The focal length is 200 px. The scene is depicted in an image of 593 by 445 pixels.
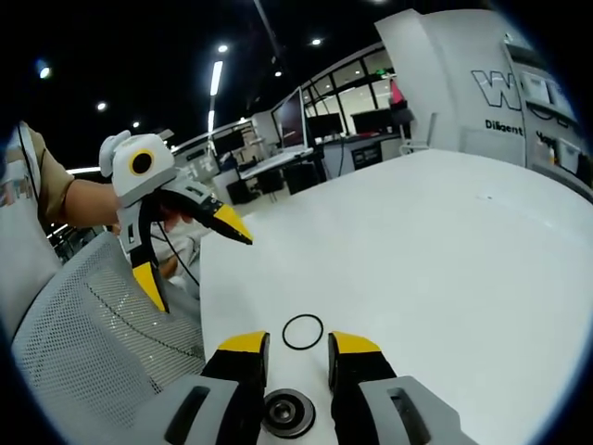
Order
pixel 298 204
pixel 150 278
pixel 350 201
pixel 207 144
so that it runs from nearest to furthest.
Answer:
pixel 150 278, pixel 350 201, pixel 298 204, pixel 207 144

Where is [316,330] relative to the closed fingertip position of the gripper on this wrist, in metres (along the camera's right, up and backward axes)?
(0.013, -0.034, -0.054)

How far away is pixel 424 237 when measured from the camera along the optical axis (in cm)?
25.0

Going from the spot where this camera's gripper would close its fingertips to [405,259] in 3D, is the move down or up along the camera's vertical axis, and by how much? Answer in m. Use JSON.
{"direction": "up", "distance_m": 0.030}

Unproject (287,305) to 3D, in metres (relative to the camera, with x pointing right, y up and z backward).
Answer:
(-0.013, -0.083, -0.220)

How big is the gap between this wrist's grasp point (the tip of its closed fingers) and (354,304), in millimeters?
90

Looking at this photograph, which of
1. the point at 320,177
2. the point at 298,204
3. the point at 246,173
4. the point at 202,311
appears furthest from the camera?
the point at 320,177

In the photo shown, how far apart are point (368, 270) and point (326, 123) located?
2.560m

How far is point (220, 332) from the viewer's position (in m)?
0.203

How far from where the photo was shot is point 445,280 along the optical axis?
17.5 cm

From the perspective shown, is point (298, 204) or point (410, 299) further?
point (298, 204)

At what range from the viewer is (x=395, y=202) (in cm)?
37.2

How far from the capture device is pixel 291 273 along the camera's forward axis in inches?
10.61

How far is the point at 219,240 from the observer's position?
17.73 inches

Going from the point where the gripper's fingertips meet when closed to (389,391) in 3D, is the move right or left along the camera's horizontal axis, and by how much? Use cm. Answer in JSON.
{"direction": "right", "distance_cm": 2.5}

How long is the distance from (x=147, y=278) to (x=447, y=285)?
0.975 ft

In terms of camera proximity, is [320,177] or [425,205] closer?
[425,205]

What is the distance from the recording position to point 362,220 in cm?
34.6

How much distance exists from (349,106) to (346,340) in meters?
4.182

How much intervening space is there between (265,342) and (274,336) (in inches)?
4.01

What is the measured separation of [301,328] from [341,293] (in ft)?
0.201

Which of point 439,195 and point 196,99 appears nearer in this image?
point 439,195

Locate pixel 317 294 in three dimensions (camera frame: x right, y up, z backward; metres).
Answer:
(0.022, -0.070, -0.224)

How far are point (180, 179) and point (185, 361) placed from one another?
0.902 ft

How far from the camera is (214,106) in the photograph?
10.271 feet

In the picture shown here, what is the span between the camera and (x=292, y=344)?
0.171 metres

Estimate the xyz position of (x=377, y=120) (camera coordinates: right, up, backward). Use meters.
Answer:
(1.167, 1.693, -2.395)
